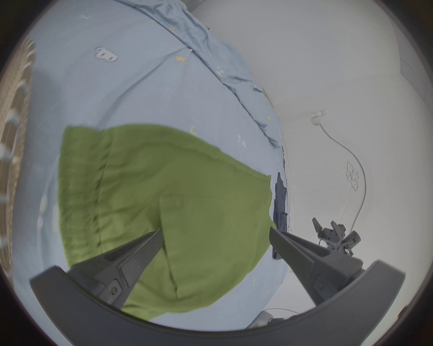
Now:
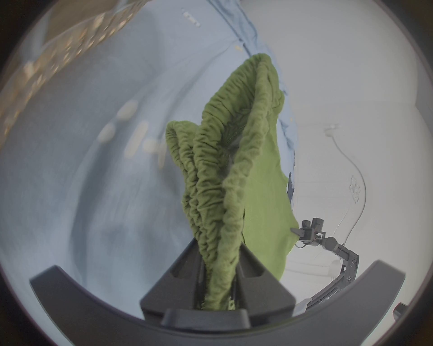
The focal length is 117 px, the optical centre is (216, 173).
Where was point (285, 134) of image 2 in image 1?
[265, 133]
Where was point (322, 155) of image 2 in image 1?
[312, 146]
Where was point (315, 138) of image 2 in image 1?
[302, 129]
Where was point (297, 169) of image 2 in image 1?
[289, 166]
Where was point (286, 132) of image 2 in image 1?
[266, 132]
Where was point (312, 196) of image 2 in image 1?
[308, 192]
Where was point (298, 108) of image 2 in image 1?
[281, 101]
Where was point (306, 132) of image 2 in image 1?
[292, 124]
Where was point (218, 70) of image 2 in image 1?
[130, 106]
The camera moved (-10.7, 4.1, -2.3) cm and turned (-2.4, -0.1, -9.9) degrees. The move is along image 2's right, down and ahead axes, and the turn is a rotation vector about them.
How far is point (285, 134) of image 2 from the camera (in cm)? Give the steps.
In image 1: (265, 133)
Lens distortion: too large to triangulate
Estimated depth ≈ 64.9 cm
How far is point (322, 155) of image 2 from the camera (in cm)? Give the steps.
In image 1: (312, 146)
Lens distortion: too large to triangulate
Estimated depth ≈ 85.8 cm
